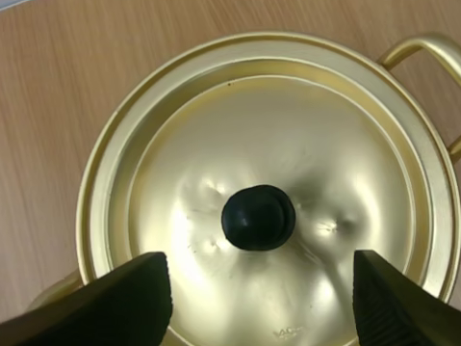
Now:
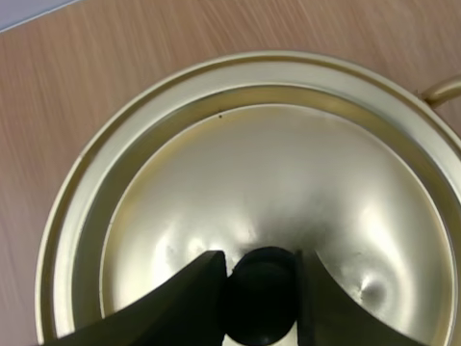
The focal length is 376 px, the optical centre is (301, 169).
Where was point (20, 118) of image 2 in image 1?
[36, 79]
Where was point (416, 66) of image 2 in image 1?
[391, 43]
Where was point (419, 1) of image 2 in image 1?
out of view
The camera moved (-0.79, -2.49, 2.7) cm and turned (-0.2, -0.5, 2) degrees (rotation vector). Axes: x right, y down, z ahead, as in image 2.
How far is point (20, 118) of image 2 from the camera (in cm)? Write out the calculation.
Same point in image 1: (36, 79)
Lens distortion: small
With the camera's turn undone = (36, 79) rotated by (0.2, 0.5, -2) degrees = (38, 87)
Shift in y = 87 - 118 = -31 px
Pixels from centre = 87 - 169 = -82 px
Depth = (focal length * move down - pixels from centre * move ahead) / shift = (376 * (-2.49) - (-82) * 2.7) / (-31) = (-936.24 - (-221.4)) / (-31) = -714.84 / (-31) = 23.1 cm
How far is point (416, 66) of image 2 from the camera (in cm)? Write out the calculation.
Same point in image 1: (391, 43)
Lens distortion: small
With the camera's turn undone = (391, 43) rotated by (0.2, 0.5, -2) degrees = (390, 38)
Shift in y = 38 - 66 = -28 px
Pixels from centre = 38 - 169 = -131 px
Depth = (focal length * move down - pixels from centre * move ahead) / shift = (376 * (-2.49) - (-131) * 2.7) / (-28) = (-936.24 - (-353.7)) / (-28) = -582.54 / (-28) = 20.8 cm
